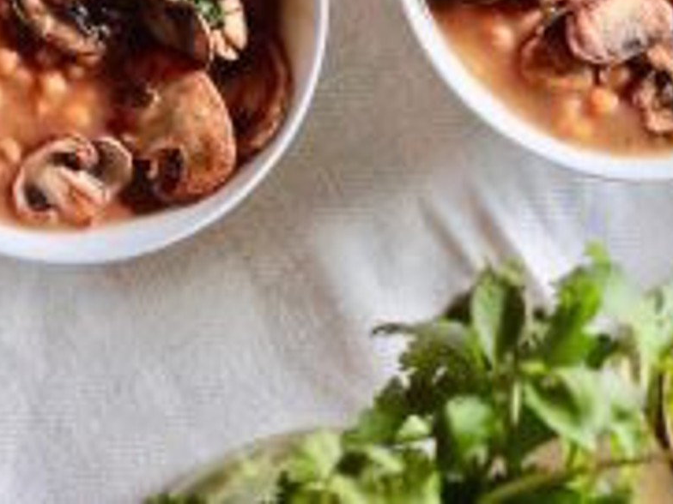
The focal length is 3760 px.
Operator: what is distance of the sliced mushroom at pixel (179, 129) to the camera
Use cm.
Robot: 92.5
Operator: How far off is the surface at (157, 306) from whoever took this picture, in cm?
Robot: 97.0
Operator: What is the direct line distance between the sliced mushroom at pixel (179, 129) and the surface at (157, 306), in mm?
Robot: 65
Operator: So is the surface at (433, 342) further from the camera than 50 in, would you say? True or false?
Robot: False
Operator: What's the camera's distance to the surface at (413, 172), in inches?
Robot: 38.4
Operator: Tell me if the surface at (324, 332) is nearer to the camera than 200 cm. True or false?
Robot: True
